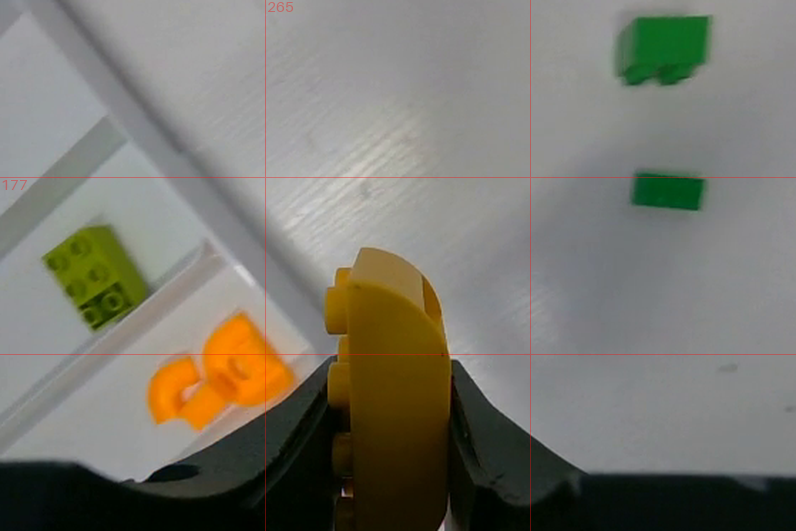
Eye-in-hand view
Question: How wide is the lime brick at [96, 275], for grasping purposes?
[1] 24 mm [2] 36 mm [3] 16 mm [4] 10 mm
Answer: [2]

